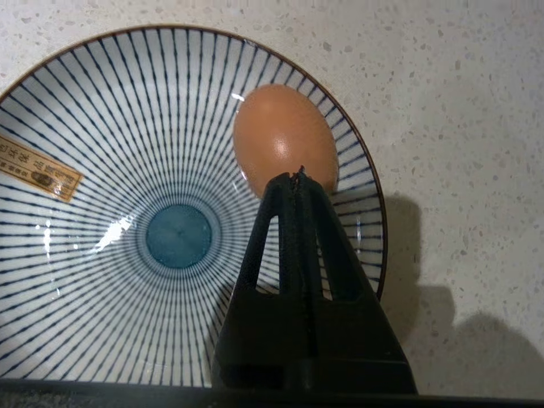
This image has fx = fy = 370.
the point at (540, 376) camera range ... 8.1 inches.
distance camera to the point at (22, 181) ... 6.3 inches.
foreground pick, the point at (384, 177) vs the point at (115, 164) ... The point at (115, 164).
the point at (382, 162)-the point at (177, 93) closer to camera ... The point at (177, 93).
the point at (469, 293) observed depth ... 8.0 inches.
